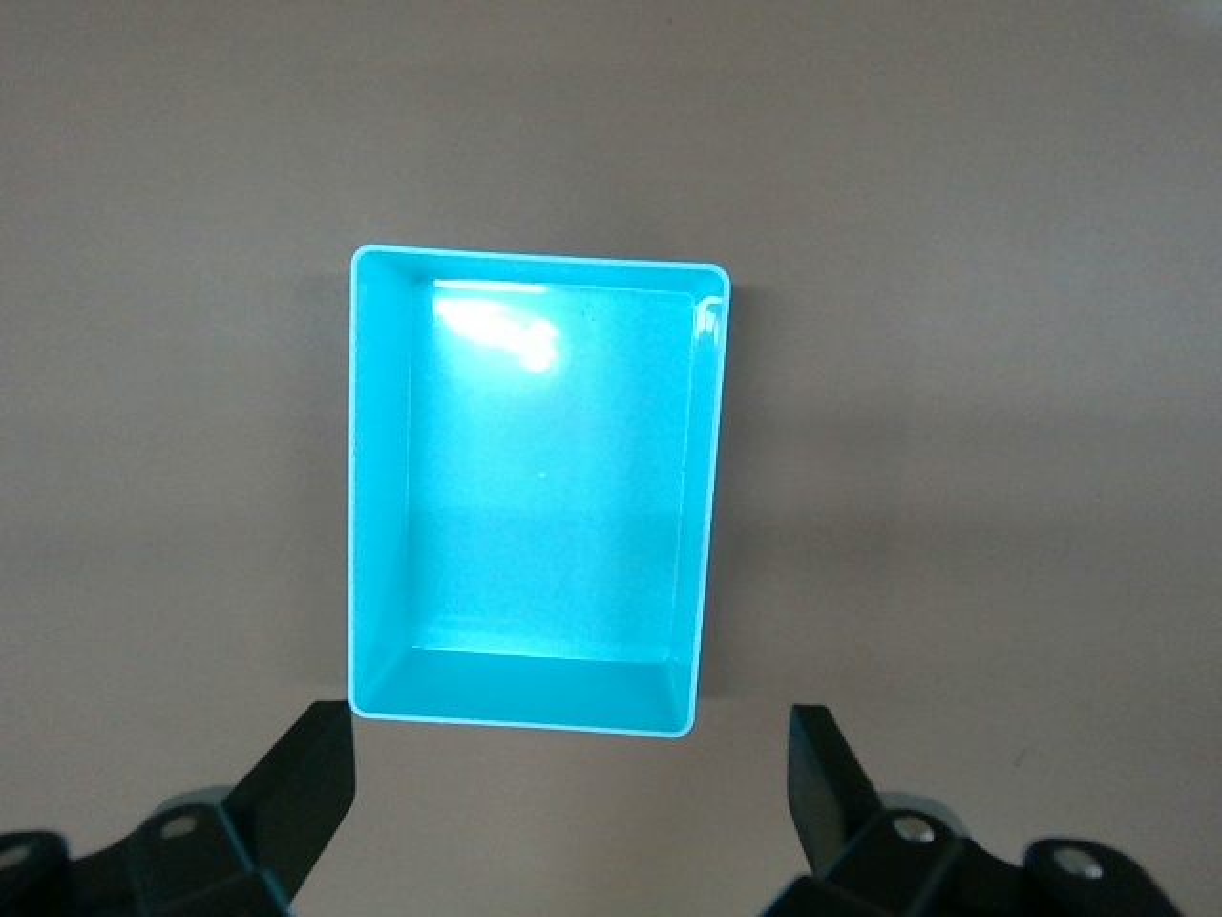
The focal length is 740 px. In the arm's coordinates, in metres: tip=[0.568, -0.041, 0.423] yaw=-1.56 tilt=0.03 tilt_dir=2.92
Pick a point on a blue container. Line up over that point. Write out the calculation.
Blue container: pixel (537, 396)
Spot straight below the gripper: (608, 483)
Gap right in the image ~ -0.053 m
Gap up in the image ~ 0.070 m
Image right, in the arm's axes = (cos(yaw), sin(yaw)) = (cos(-1.56), sin(-1.56)) = (0.011, -1.000)
Image up, in the arm's axes = (-sin(yaw), cos(yaw)) = (1.000, 0.011)
Move = gap right * image right + gap up * image up = -0.053 * (0.011, -1.000) + 0.070 * (1.000, 0.011) = (0.069, 0.054) m
New position = tip + move = (0.568, -0.041) + (0.069, 0.054) = (0.637, 0.013) m
Length of the move = sqrt(0.069**2 + 0.054**2) = 0.088 m
Already lined up (within 0.02 m)? 0.088 >= 0.02, so no
